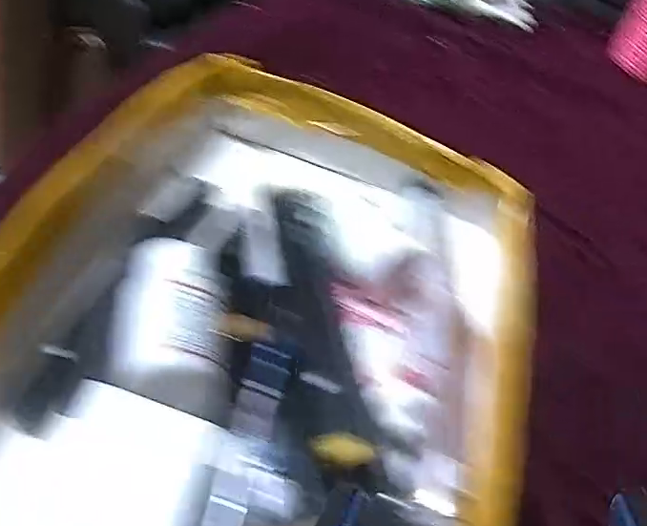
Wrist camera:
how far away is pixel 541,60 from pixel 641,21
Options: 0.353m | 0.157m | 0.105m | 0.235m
0.157m
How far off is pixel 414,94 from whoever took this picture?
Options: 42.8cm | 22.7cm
42.8cm
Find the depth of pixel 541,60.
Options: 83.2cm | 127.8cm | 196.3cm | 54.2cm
54.2cm
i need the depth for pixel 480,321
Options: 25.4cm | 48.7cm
25.4cm
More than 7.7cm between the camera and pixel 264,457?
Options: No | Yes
Yes
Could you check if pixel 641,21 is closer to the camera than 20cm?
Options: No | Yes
No
